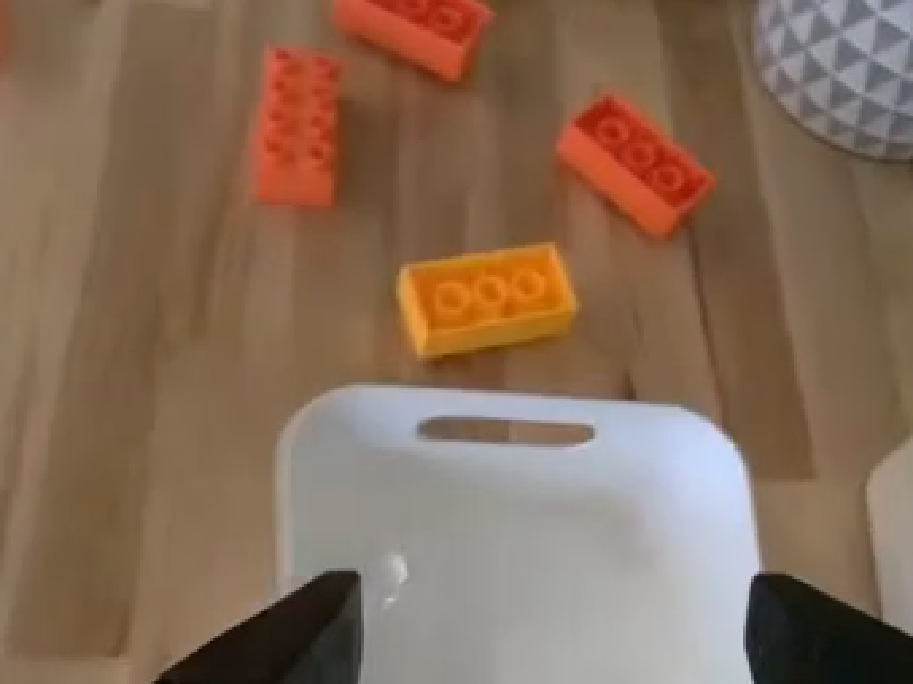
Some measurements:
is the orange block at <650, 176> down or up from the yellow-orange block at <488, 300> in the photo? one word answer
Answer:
Up.
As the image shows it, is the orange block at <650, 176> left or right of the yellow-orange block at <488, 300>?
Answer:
Right.
